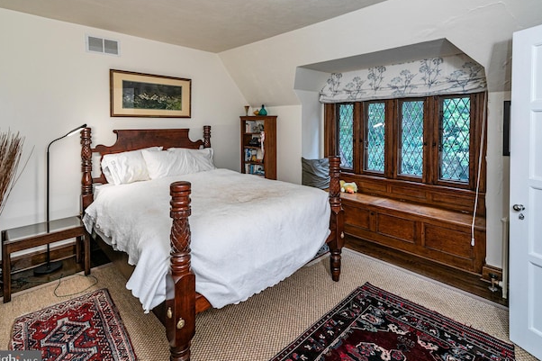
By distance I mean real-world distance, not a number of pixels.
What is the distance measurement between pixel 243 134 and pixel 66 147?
2372mm

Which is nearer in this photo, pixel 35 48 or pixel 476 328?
pixel 476 328

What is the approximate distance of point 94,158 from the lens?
370 centimetres

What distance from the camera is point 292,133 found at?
4.72m

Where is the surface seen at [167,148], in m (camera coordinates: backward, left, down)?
(-4.22, 1.35, -0.41)

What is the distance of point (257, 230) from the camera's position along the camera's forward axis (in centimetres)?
223

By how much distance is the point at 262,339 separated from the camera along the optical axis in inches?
86.9

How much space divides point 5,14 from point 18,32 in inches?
6.6

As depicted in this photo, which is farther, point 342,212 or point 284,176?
point 284,176

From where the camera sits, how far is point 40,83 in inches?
128

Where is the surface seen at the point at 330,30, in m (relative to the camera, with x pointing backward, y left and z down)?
(-3.35, -0.62, -1.56)

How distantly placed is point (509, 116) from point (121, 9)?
11.5ft

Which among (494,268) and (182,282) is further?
(494,268)

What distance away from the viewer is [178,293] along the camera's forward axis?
1.71 m

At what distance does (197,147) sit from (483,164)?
3.45 meters

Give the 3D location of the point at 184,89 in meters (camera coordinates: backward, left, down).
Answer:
(-4.39, 1.19, -1.24)

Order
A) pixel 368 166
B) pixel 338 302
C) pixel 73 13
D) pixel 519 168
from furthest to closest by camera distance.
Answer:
pixel 368 166
pixel 73 13
pixel 338 302
pixel 519 168

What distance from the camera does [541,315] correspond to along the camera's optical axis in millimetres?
2007

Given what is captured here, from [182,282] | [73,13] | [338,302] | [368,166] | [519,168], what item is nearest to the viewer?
[182,282]

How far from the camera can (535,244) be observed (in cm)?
202

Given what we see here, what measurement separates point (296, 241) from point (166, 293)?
109 centimetres

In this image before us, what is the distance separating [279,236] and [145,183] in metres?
1.76

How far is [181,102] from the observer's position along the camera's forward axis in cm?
439
